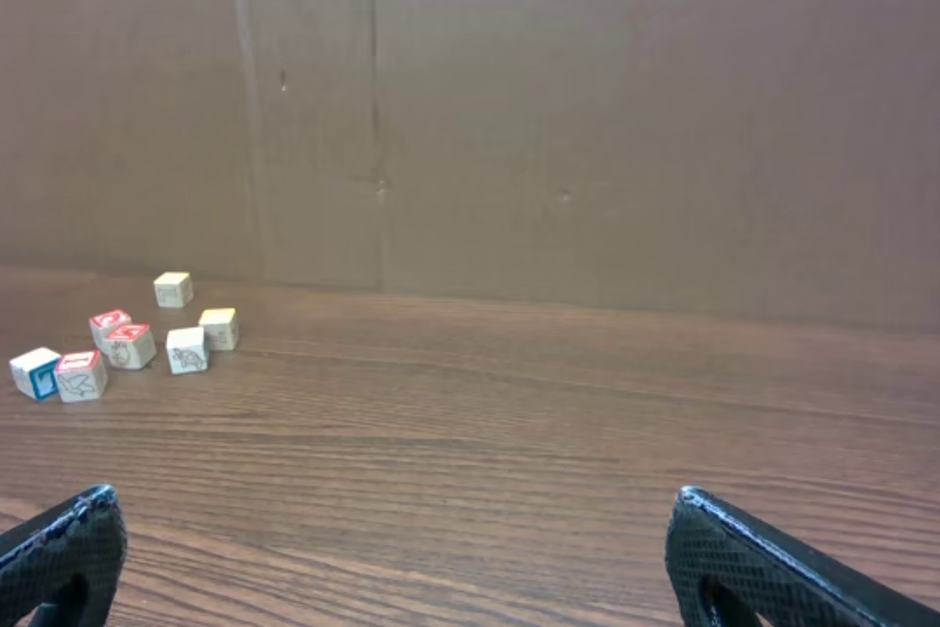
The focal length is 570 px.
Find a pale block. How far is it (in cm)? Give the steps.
Location: (80, 371)
Edges: (78, 354), (84, 399)
Apparent size = √((84 - 78)² + (399 - 354)²) = 45 px
Physical size ≈ 3.7 cm
Depth = focal length · physical size / apparent size = 570 · 3.7 / 45 = 46.9 cm
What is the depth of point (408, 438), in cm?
41.0
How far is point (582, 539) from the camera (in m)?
0.322
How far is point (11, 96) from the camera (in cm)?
68.7
